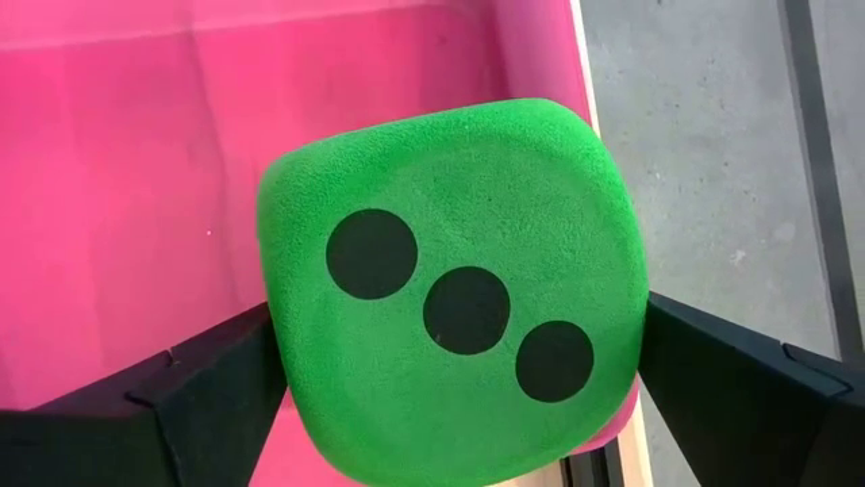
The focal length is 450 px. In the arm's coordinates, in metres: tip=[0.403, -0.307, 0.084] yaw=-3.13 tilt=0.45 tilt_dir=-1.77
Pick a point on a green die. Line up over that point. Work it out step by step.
Green die: pixel (449, 234)
Where the gripper would land: (474, 316)
Gap right in the picture ≈ -0.010 m
Gap up in the picture ≈ 0.018 m
Picture right, in the arm's axes = (cos(yaw), sin(yaw)) = (cos(-3.13), sin(-3.13)) = (-1.000, -0.012)
Picture up, in the arm's axes = (-sin(yaw), cos(yaw)) = (0.012, -1.000)
Move = gap right * picture right + gap up * picture up = -0.010 * (-1.000, -0.012) + 0.018 * (0.012, -1.000) = (0.010, -0.018) m
Goal = tip + move = (0.403, -0.307) + (0.010, -0.018) = (0.413, -0.325) m
Distance to move = sqrt(0.010^2 + (-0.018)^2) = 0.021 m
Lined up before moving (within 0.02 m)? 0.021 >= 0.02, so no
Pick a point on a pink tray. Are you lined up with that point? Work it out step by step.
Pink tray: pixel (164, 92)
Where the gripper would land: (474, 316)
Gap right in the picture ≈ -0.117 m
Gap up in the picture ≈ 0.087 m
Picture right, in the arm's axes = (cos(yaw), sin(yaw)) = (cos(-3.13), sin(-3.13)) = (-1.000, -0.012)
Picture up, in the arm's axes = (-sin(yaw), cos(yaw)) = (0.012, -1.000)
Move = gap right * picture right + gap up * picture up = -0.117 * (-1.000, -0.012) + 0.087 * (0.012, -1.000) = (0.118, -0.086) m
Goal = tip + move = (0.403, -0.307) + (0.118, -0.086) = (0.521, -0.393) m
Distance to move = sqrt(0.118^2 + (-0.086)^2) = 0.146 m
Lined up (within 0.02 m)? 0.146 >= 0.02, so no
